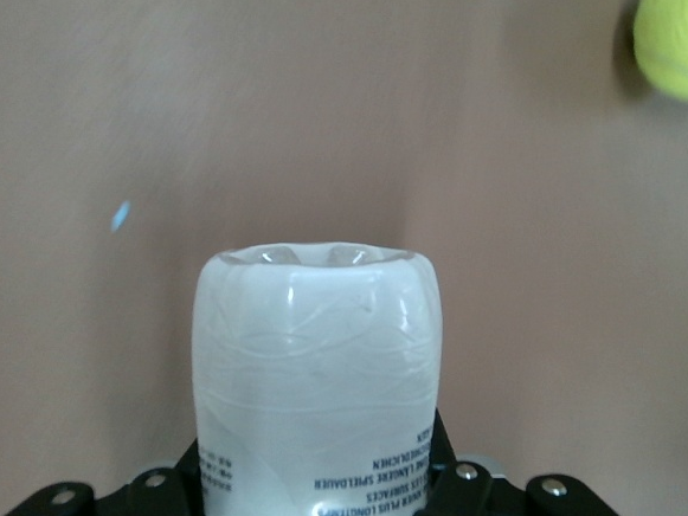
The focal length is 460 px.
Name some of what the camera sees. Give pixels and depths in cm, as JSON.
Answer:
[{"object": "tennis can", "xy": [317, 365], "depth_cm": 10.9}, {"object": "tennis ball", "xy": [686, 33], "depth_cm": 18.8}]

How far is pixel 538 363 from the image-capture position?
0.244m

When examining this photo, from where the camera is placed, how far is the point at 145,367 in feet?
0.627

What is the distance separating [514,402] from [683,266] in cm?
13.1

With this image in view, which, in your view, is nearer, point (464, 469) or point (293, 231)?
point (464, 469)

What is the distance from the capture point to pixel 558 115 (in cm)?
22.3

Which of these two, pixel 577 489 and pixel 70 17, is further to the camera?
pixel 70 17

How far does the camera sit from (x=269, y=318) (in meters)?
0.109

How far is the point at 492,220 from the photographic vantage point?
0.223 m

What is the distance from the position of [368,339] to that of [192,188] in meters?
0.110

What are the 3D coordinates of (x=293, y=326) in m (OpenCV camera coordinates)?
(-0.012, 0.016, 0.109)

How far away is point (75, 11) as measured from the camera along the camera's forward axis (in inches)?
6.51

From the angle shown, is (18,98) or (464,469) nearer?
(464,469)

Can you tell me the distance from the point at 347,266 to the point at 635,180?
208 millimetres

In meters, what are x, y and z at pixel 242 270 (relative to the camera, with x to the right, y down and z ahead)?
(-0.025, 0.003, 0.113)

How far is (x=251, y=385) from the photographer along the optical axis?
11.0 cm

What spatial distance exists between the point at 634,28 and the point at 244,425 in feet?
0.804

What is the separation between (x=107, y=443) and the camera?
0.192 metres
